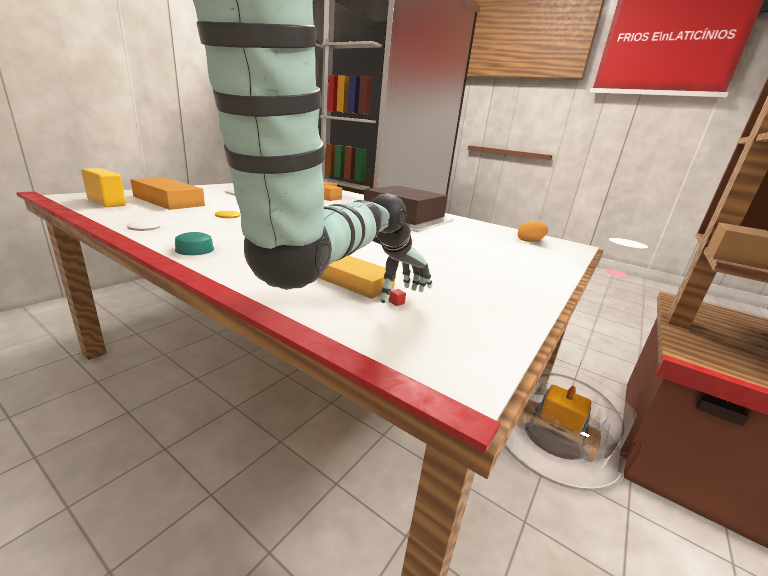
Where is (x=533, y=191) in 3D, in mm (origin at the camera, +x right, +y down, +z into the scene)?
(1783, -1151, 4365)

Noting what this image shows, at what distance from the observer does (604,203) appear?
157.09 inches

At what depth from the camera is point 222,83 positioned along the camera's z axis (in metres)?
0.30

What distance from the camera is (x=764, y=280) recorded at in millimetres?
1117

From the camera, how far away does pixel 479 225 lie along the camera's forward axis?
6.090 feet

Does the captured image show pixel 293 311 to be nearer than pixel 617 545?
Yes

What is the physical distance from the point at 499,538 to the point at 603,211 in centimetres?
384.5

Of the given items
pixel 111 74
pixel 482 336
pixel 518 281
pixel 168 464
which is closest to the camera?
pixel 482 336

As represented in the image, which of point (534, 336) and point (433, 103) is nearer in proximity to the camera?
point (534, 336)

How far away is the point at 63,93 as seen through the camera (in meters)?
2.07

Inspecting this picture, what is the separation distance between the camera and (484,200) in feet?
15.51

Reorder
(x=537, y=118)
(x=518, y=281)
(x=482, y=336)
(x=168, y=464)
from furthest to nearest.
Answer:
1. (x=537, y=118)
2. (x=168, y=464)
3. (x=518, y=281)
4. (x=482, y=336)

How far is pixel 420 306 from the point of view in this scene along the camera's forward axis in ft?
3.05

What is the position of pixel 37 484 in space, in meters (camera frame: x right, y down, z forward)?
(-1.155, 0.655, 1.220)

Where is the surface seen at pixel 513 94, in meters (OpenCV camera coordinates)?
(1.486, -2.220, 4.200)

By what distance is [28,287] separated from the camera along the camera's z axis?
220.3 centimetres

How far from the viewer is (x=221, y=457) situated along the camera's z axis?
54.49 inches

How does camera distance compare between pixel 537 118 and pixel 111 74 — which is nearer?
pixel 111 74

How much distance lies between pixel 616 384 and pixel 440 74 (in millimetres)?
2479

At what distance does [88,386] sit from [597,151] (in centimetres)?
465.3

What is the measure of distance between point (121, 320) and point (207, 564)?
5.426ft

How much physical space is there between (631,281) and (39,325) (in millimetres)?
4810

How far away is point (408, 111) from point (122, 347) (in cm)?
232.6
